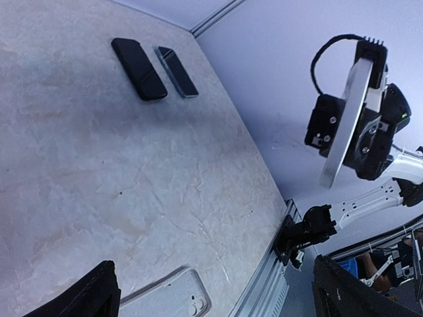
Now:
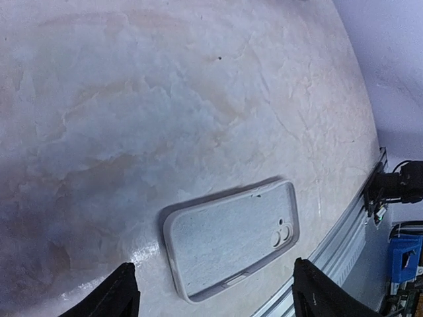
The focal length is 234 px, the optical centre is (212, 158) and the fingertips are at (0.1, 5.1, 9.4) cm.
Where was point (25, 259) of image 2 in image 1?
out of view
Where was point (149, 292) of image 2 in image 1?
out of view
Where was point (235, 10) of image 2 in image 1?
[128, 144]
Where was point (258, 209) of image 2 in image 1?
[171, 293]
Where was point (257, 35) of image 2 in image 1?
[148, 160]
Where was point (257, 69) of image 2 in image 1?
[151, 190]
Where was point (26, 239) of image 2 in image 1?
out of view
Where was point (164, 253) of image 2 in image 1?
out of view
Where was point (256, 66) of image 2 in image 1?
[150, 188]
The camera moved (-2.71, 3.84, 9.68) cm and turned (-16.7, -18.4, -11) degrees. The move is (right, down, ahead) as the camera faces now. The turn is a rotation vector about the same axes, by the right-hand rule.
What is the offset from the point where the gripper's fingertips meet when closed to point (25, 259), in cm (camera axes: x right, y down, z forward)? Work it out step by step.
Same point in image 1: out of view, so can't triangulate
Estimated depth ~ 9.9 cm
Right of the camera ~ -11.2 cm
Down from the camera ~ 6.1 cm
From the fingertips = (right, down, depth) - fingertips = (-11.2, 6.1, 9.9) - (0.1, 5.1, 9.4) = (-11.3, 1.0, 0.5) cm
Would closing now pinch that exact spot? no
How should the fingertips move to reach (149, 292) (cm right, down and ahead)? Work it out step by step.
Same point in image 1: out of view, so can't triangulate
Estimated depth ~ 14.5 cm
Right of the camera ~ -4.5 cm
Down from the camera ~ 9.6 cm
From the fingertips = (right, down, depth) - fingertips = (-4.5, 9.6, 14.5) - (0.1, 5.1, 9.4) = (-4.6, 4.5, 5.1) cm
Would closing now pinch that exact spot? no
